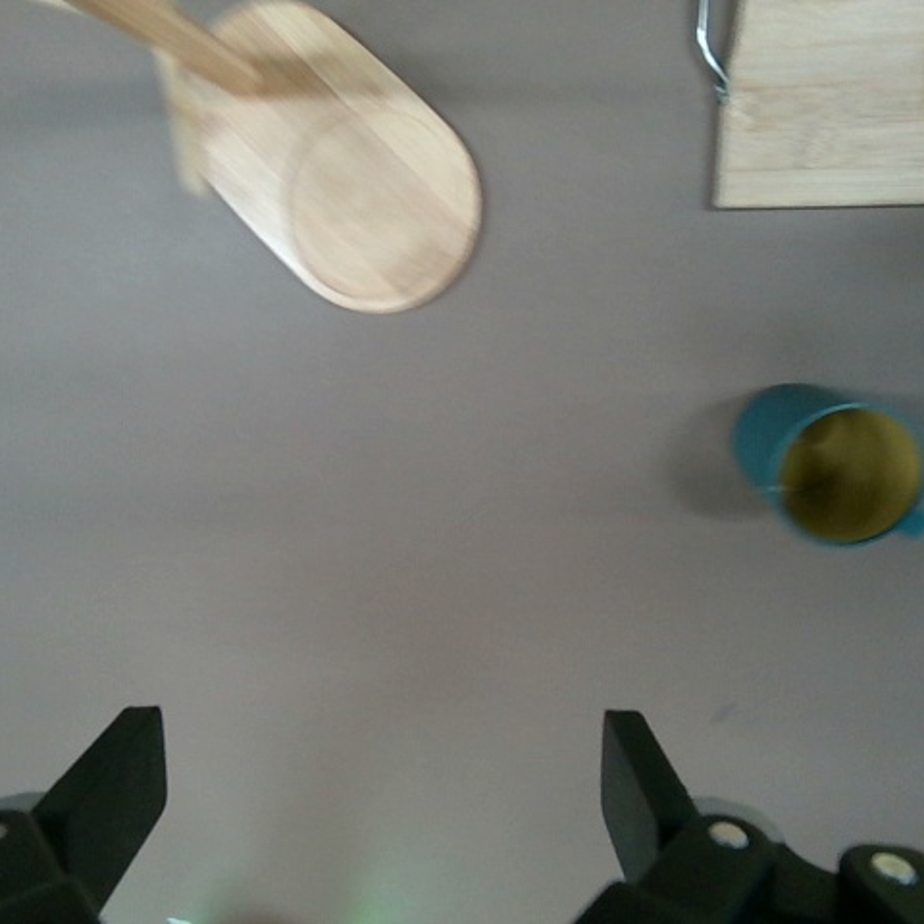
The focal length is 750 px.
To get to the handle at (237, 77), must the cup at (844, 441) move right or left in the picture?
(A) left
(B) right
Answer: (A) left
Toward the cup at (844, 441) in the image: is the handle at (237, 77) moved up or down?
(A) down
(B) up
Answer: (A) down
